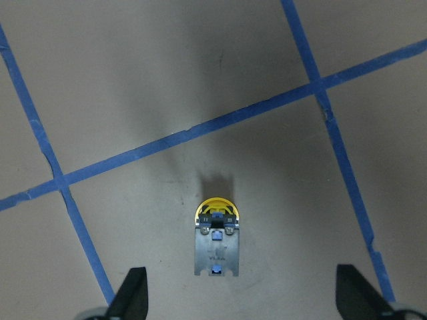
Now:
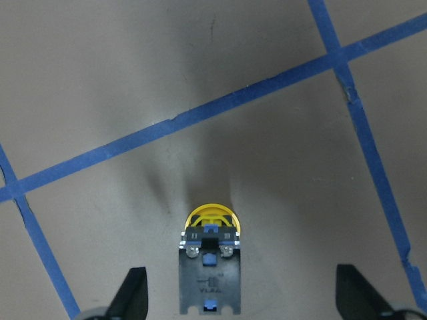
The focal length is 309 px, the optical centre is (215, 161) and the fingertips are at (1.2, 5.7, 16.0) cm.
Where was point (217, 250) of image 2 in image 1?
[222, 229]
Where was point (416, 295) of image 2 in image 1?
[379, 275]
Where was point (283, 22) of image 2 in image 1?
[276, 57]
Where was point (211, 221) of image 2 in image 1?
[217, 209]
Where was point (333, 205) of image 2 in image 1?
[313, 200]
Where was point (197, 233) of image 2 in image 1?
[207, 217]
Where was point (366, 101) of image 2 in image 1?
[340, 120]
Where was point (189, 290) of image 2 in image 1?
[202, 258]
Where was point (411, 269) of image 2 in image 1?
[375, 254]
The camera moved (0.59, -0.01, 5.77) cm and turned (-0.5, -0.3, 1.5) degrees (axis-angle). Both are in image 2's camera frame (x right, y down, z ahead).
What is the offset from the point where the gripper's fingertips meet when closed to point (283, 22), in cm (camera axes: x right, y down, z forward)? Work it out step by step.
In image 1: (276, 57)
Lens distortion: small
Without the rotation = (276, 57) rotated by (0.5, 0.3, -1.5) degrees = (275, 52)
Shift in y = 52 − 22 = 30 px
Pixels from centre = 52 − 161 = -109 px
Depth = (focal length × move down − pixels from centre × move ahead) / shift = (309 × (-0.01) − (-109) × 5.77) / 30 = (-3.09 − (-628.93)) / 30 = 625.84 / 30 = 20.9 cm
Right of the camera = (x − centre x) × depth / focal length = (283 − 215) × 20.9 / 309 = 4.6 cm
Down from the camera = (y − centre y) × depth / focal length = (22 − 161) × 20.9 / 309 = -9.4 cm
From the fingertips = (right, down, depth) − fingertips = (4.6, -9.4, 20.9) − (1.2, 5.7, 16.0) = (3.4, -15.1, 4.9) cm
Between the fingers? no
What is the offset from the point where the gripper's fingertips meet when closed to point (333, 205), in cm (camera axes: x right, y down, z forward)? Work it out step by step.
In image 1: (313, 200)
Lens distortion: small, but the shift is too small to rely on once the turn is undone
Depth by eye ≈ 21.8 cm
Right of the camera = (x − centre x) × depth / focal length = (333 − 215) × 21.8 / 309 = 8.3 cm
Down from the camera = (y − centre y) × depth / focal length = (205 − 161) × 21.8 / 309 = 3.1 cm
From the fingertips = (right, down, depth) − fingertips = (8.3, 3.1, 21.8) − (1.2, 5.7, 16.0) = (7.1, -2.6, 5.8) cm
Between the fingers? no
